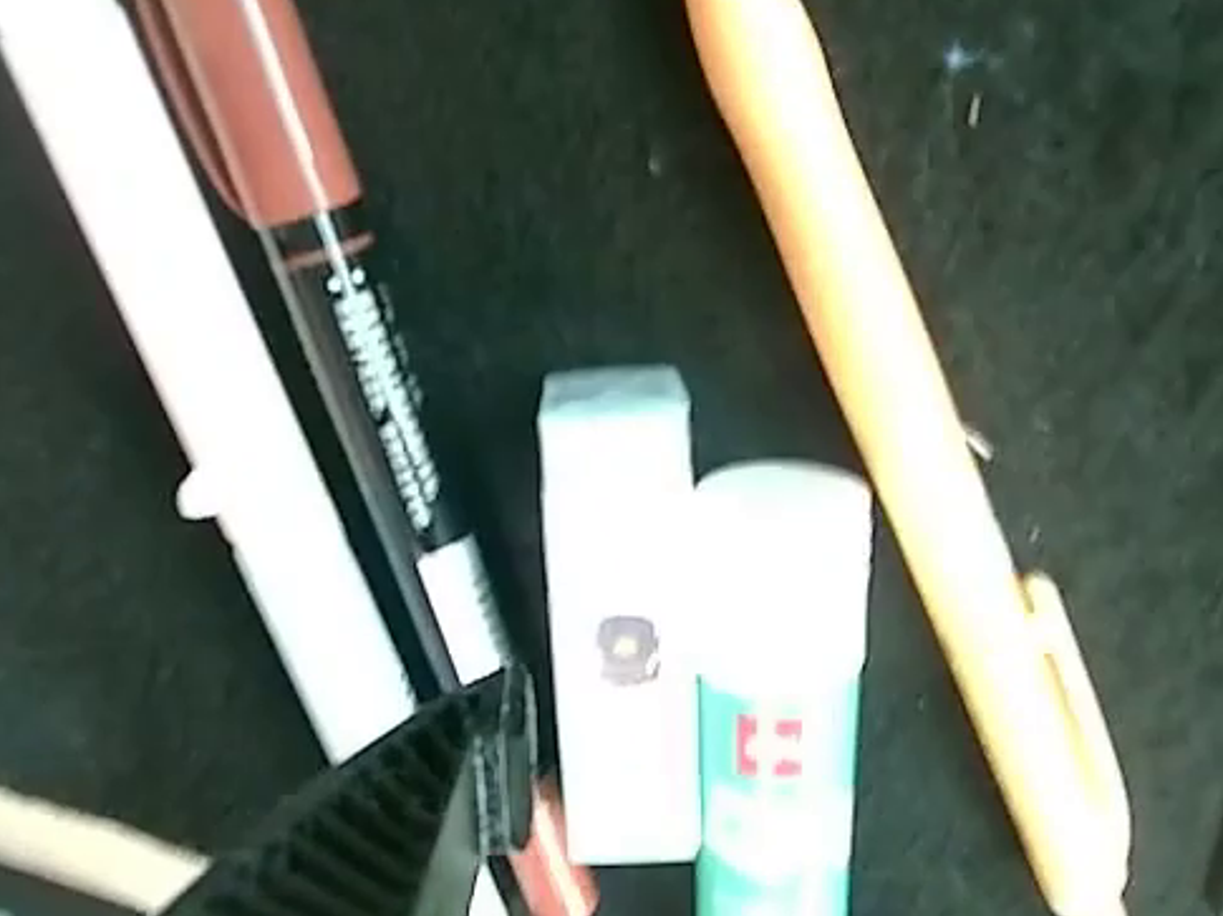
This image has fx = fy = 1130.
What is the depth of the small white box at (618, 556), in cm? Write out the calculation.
Physical size ≈ 6.2 cm
Edge pixels: (612, 368), (630, 865)
Size in pixels = √((630 − 612)² + (865 − 368)²) = 497 px
Distance from the camera = focal length × physical size ÷ size in pixels = 1130 × 6.2 ÷ 497 = 14.1 cm
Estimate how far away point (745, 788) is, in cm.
13.6
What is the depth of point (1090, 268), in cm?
13.3
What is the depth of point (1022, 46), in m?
0.123
